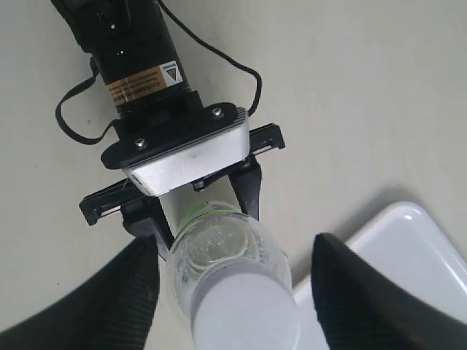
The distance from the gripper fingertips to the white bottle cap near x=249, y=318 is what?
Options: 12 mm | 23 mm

23 mm

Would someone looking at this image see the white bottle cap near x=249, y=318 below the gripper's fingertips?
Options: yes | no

yes

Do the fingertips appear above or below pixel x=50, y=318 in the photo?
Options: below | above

above

